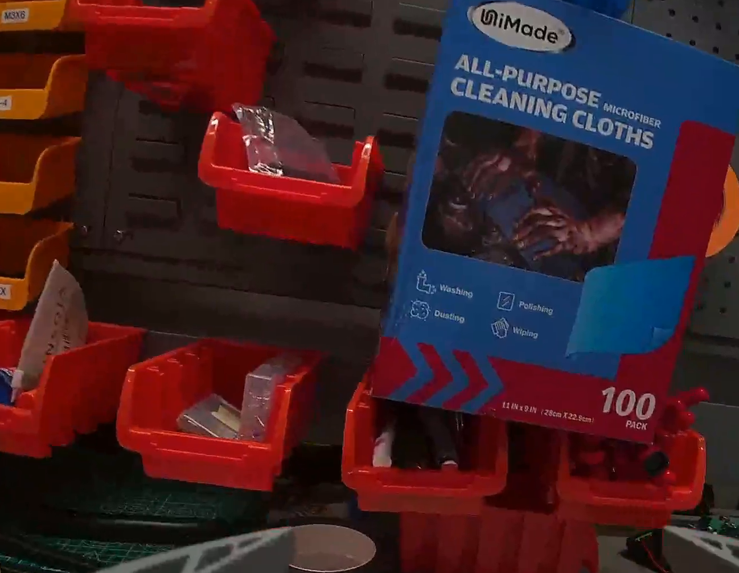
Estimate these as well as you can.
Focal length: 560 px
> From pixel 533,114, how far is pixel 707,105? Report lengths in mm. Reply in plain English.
Approximately 105 millimetres.
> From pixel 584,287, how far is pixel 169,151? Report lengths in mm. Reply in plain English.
Approximately 396 millimetres.
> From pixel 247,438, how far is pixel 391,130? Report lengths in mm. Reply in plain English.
Approximately 300 millimetres.
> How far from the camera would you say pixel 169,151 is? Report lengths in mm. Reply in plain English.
Around 535 millimetres.
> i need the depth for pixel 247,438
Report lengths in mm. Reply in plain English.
371 millimetres from the camera.
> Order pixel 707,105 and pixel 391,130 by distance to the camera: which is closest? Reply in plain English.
Pixel 707,105 is closer to the camera.
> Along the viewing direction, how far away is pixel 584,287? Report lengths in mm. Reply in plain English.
Looks like 306 millimetres.
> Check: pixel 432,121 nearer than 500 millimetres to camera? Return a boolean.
true
